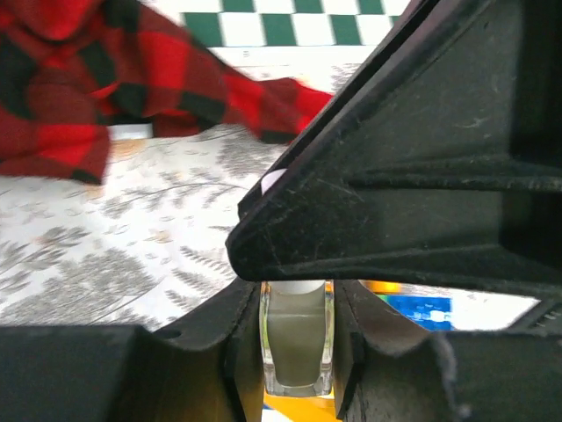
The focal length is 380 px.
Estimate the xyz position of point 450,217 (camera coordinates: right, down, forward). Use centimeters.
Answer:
(3.8, 0.1, 8.1)

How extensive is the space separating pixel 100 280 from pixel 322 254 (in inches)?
10.58

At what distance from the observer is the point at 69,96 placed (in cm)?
26.1

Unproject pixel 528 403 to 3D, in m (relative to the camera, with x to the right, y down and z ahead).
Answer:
(0.020, 0.016, 0.029)

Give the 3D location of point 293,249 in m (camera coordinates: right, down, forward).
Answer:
(0.003, 0.009, 0.089)

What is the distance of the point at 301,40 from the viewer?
38.7cm

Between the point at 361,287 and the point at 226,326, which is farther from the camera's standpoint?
the point at 361,287

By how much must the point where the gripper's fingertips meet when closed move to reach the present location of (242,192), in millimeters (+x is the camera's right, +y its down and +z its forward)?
(-41, -37, 196)

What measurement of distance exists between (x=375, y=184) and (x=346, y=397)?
0.157ft

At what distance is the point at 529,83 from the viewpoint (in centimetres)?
6.8

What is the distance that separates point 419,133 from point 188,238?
27.6 cm

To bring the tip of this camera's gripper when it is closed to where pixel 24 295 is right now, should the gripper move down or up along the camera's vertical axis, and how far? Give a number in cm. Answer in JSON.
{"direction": "down", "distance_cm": 4.3}

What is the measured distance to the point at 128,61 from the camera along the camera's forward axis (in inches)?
11.86

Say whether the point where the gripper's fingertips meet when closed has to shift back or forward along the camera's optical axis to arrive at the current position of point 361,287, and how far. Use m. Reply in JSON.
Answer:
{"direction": "back", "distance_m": 0.040}

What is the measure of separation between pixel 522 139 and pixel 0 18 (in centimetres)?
28.2

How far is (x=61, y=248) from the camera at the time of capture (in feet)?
0.999

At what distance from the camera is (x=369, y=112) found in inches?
2.87

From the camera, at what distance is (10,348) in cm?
3.4

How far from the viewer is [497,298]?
384mm

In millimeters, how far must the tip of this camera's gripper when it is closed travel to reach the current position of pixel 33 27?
209

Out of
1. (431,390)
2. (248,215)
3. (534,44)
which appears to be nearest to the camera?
(431,390)

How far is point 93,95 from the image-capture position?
0.282m

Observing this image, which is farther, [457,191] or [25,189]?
[25,189]

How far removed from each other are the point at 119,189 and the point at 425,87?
0.981 feet

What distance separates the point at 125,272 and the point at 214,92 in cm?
16.1

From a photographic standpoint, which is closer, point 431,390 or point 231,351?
point 431,390

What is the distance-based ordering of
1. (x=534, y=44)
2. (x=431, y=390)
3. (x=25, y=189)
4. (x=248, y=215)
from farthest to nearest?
(x=25, y=189), (x=248, y=215), (x=534, y=44), (x=431, y=390)
